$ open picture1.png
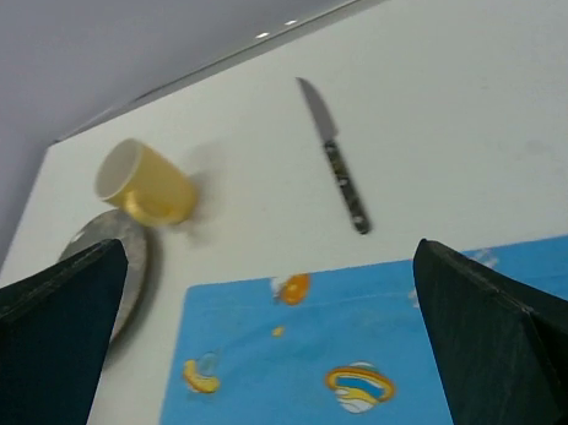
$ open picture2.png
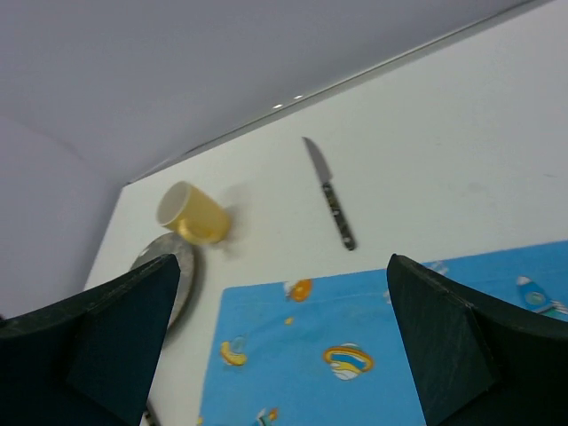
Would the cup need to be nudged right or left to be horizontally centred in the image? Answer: right
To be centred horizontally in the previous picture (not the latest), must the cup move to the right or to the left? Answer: right
